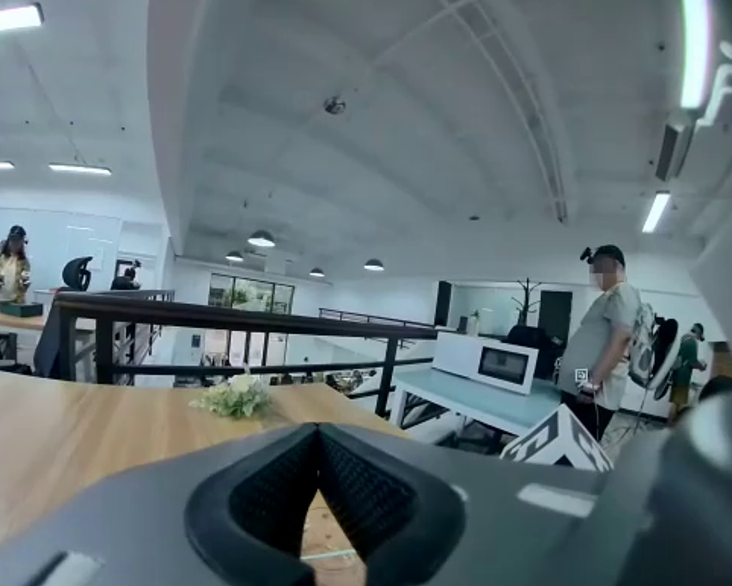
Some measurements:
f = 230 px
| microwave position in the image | (504,365) |
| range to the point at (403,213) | 19 ft |
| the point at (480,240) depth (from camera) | 19 ft |
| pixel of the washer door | not in frame |
